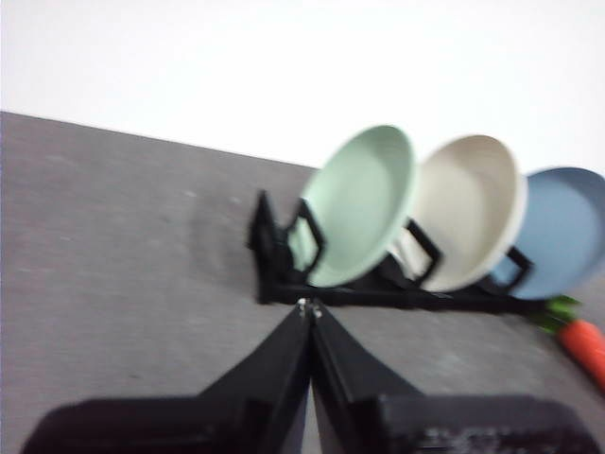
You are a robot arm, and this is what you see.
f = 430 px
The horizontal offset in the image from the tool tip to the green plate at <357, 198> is 0.057 meters right.
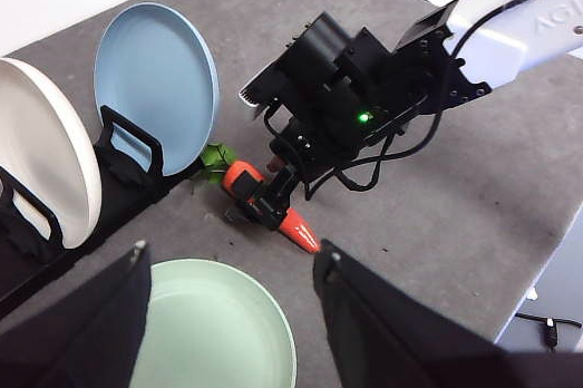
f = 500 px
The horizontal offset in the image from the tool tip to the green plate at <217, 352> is 0.015 meters left.
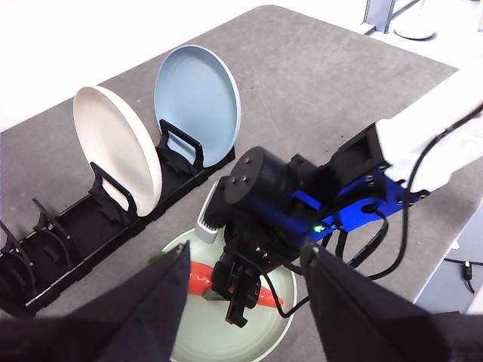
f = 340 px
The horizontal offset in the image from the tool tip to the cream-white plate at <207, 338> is 0.049 meters left.
